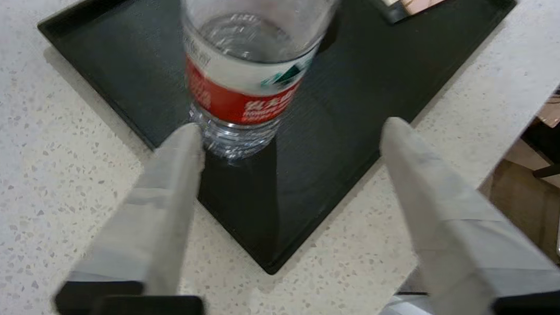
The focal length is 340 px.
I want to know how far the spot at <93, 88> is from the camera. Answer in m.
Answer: about 0.244 metres
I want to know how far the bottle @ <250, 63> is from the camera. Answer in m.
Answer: about 0.133 metres
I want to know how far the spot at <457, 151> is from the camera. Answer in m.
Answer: about 0.282 metres
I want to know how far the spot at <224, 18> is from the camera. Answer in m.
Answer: about 0.121 metres
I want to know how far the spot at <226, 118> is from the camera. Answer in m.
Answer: about 0.180 metres
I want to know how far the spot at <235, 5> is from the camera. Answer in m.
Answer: about 0.117 metres
